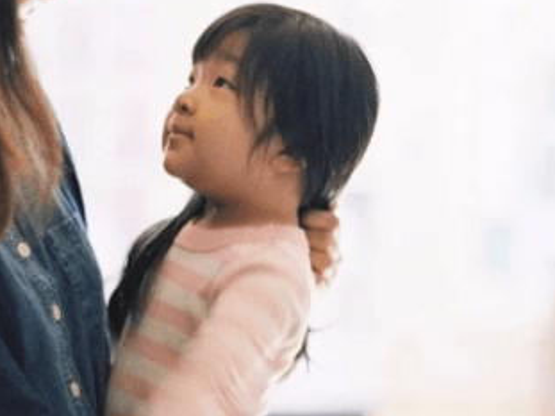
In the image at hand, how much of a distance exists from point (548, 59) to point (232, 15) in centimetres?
505

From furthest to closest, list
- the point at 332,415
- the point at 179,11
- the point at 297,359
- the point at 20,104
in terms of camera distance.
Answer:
the point at 179,11
the point at 332,415
the point at 297,359
the point at 20,104

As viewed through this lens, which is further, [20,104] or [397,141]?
[397,141]

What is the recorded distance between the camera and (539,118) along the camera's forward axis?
19.6ft

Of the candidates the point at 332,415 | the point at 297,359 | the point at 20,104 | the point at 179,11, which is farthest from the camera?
the point at 179,11

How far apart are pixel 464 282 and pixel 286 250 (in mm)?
5013

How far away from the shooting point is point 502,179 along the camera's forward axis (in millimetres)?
6007

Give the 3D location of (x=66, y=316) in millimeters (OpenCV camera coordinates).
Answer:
(-163, 85, 951)

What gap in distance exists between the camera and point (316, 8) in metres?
5.74

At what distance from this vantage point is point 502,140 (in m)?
5.98

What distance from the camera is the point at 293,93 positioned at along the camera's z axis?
1.10 m

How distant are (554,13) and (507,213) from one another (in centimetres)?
102

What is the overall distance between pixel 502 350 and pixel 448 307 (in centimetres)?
34

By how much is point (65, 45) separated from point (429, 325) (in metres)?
2.19

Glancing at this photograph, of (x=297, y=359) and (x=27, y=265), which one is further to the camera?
(x=297, y=359)

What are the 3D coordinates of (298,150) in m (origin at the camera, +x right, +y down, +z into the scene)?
(0.02, -0.05, 1.11)

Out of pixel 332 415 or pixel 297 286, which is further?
pixel 332 415

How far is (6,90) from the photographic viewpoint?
88cm

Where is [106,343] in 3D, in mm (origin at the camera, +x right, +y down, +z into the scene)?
(-146, 116, 1044)

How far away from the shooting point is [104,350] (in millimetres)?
1036

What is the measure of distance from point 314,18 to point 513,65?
4986mm

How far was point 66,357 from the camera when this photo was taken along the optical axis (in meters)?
0.93

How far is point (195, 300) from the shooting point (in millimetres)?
1065
